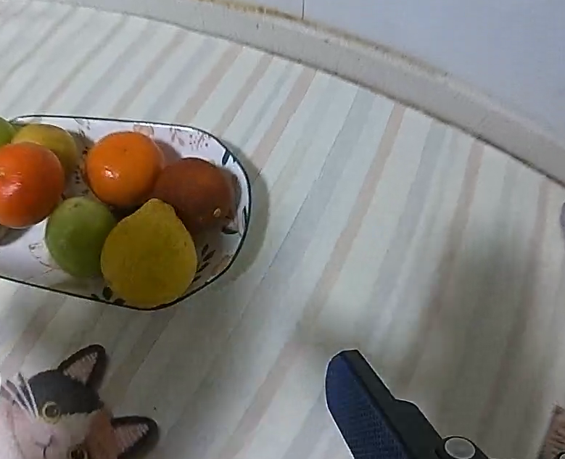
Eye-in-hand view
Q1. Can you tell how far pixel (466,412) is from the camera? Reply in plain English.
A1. It's 29.7 cm away.

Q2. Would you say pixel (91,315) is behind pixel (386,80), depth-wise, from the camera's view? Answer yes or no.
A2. No

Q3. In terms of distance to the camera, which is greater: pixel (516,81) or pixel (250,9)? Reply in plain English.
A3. Pixel (250,9), I'd say.

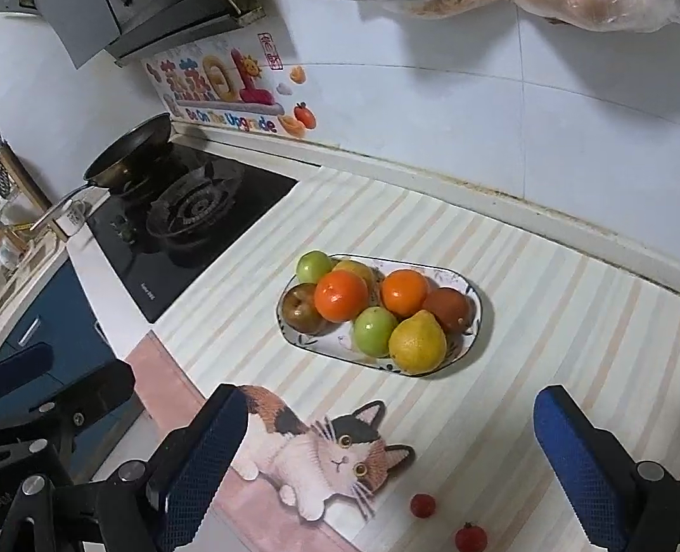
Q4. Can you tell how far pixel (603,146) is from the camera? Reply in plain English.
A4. It's 35.1 cm away.

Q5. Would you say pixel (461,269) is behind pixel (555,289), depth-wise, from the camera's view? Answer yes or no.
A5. Yes

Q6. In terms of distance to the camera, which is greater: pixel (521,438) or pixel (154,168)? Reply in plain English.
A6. Pixel (154,168), I'd say.

